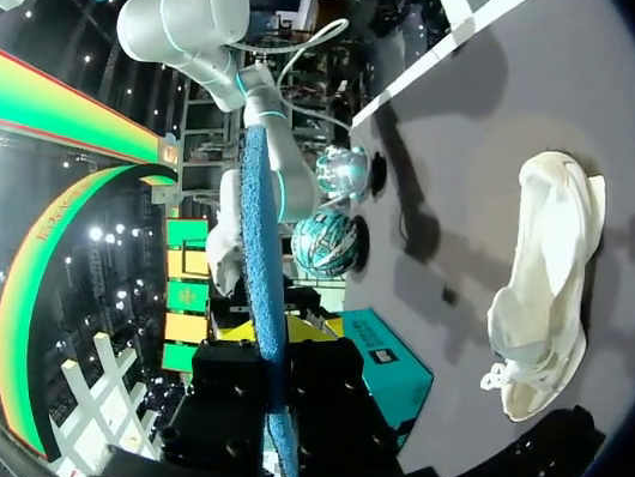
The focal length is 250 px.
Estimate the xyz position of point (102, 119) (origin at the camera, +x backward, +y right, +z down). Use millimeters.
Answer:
(-3290, -4266, -2369)

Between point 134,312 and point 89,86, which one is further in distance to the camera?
point 134,312

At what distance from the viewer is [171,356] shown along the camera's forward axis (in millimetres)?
5865

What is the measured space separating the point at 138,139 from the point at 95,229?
2.468 metres

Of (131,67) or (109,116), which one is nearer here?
(109,116)

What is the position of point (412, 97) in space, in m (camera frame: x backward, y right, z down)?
(-0.494, 0.231, -0.318)

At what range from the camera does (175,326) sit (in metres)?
6.154

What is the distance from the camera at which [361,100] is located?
258.5 cm

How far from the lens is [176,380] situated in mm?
5821

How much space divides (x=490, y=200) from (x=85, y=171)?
6.141 m

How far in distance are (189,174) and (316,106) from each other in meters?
1.441

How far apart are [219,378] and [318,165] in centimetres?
81.4

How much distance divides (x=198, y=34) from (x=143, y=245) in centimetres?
713.8

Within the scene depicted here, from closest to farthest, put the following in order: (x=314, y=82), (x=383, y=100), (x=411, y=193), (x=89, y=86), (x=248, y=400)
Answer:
(x=248, y=400) → (x=411, y=193) → (x=383, y=100) → (x=314, y=82) → (x=89, y=86)

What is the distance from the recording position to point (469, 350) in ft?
1.106

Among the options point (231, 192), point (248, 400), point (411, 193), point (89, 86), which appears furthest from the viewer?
point (89, 86)

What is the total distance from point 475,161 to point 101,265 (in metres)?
6.301

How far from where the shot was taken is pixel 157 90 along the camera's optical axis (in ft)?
16.209

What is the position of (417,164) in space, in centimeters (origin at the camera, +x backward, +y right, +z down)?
(-51.5, 22.5, -15.8)

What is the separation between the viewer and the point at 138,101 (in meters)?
4.671

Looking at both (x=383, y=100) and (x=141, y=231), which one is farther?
(x=141, y=231)

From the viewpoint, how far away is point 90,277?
372.5 centimetres

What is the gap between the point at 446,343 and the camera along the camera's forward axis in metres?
0.401
